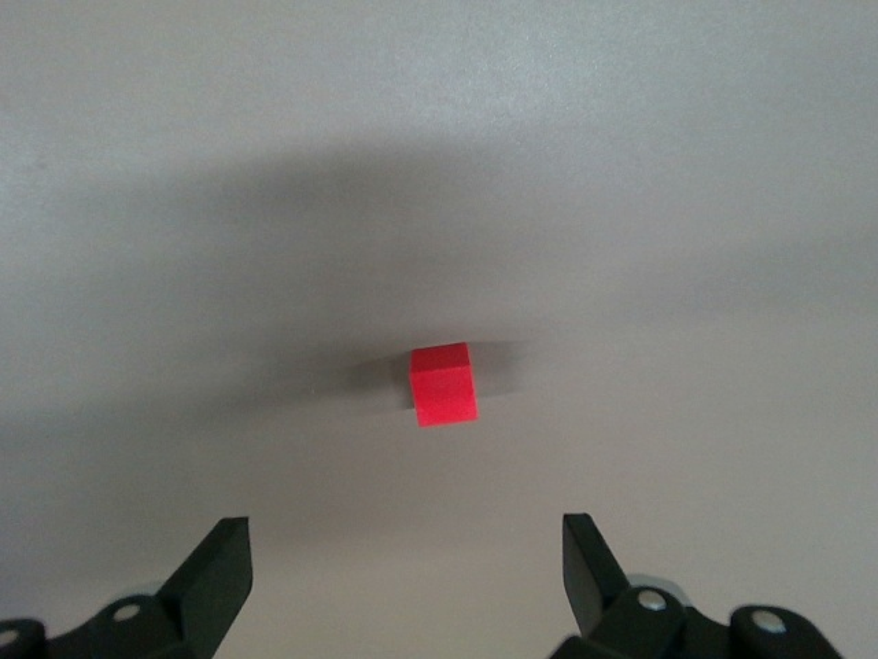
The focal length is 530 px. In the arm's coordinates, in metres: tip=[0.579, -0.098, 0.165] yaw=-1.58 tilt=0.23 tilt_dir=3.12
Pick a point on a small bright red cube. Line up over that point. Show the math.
Small bright red cube: at (441, 371)
Where the gripper would land: (421, 332)
Error right in the image ≈ 0.012 m
Error up in the image ≈ -0.011 m
Image right, in the arm's axes = (cos(yaw), sin(yaw)) = (cos(-1.58), sin(-1.58)) = (-0.009, -1.000)
Image up, in the arm's axes = (-sin(yaw), cos(yaw)) = (1.000, -0.009)
Move = error right × image right + error up × image up = 0.012 × (-0.009, -1.000) + (-0.011) × (1.000, -0.009) = (-0.011, -0.012) m
Target = tip + move = (0.579, -0.098) + (-0.011, -0.012) = (0.568, -0.110) m
Length of the move = √((-0.011)² + (-0.012)²) = 0.016 m
Lined up already (within 0.02 m)? 0.016 < 0.02, so yes
